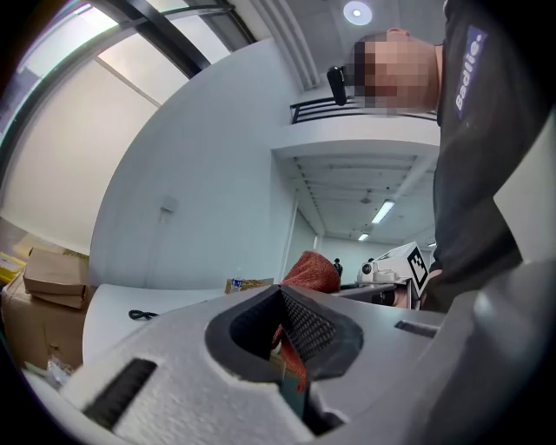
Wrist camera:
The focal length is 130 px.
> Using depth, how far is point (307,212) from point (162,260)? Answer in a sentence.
Going straight from point (307,212) to point (162,260) covers 3168 millimetres.
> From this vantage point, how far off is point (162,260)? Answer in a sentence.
The depth of point (162,260) is 628 millimetres.
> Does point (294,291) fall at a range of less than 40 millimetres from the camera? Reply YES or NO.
NO
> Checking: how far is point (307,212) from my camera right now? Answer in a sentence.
The picture puts point (307,212) at a depth of 3390 millimetres.
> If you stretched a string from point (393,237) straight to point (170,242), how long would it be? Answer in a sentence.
Taking depth into account, point (393,237) and point (170,242) are 5665 millimetres apart.
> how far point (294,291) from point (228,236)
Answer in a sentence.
A string stretched from point (294,291) to point (228,236) would measure 1127 millimetres.
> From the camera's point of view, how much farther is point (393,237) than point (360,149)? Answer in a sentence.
The depth of point (393,237) minus the depth of point (360,149) comes out to 2540 millimetres.
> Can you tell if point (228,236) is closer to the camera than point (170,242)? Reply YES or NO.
NO
